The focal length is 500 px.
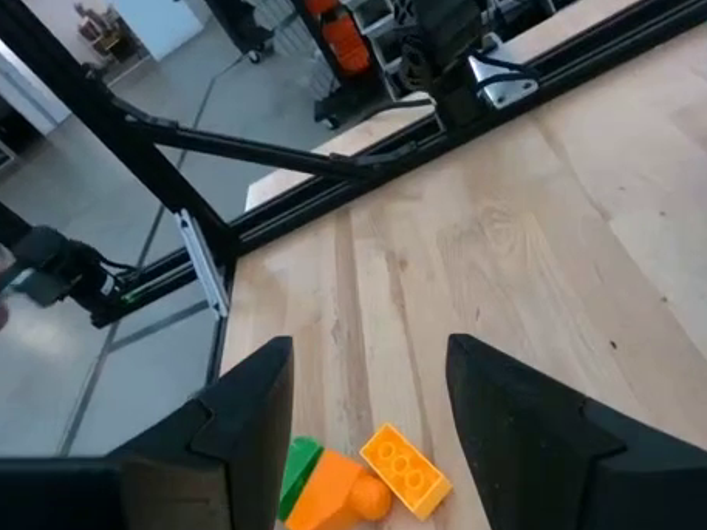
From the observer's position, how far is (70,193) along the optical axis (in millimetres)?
4572

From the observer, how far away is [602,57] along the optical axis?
22.15 inches

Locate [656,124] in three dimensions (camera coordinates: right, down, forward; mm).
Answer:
(281, -131, 481)

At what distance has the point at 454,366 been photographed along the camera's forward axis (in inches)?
3.97

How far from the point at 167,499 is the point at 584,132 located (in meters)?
0.563

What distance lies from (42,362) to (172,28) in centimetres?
373.8

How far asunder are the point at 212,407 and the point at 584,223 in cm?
44.1

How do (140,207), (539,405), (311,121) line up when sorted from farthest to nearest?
(140,207) → (311,121) → (539,405)

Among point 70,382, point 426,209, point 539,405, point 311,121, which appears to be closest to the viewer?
point 539,405

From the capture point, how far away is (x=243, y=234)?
70.7 cm

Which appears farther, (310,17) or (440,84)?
(310,17)

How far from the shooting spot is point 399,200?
0.604 metres

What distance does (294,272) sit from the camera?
614mm

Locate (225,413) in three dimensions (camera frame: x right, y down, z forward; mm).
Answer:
(-18, 20, 67)

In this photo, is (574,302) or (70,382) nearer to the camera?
(574,302)

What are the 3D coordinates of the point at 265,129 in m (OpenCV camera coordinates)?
(-0.586, -0.898, 3.260)

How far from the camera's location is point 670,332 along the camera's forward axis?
0.350 metres

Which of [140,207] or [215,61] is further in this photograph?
[215,61]

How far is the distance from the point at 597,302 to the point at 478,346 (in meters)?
0.334

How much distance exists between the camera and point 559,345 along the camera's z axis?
0.382 meters

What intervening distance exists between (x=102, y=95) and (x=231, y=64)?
15.272 feet

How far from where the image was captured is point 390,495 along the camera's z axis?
1.172 ft

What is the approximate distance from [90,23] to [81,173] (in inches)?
61.68
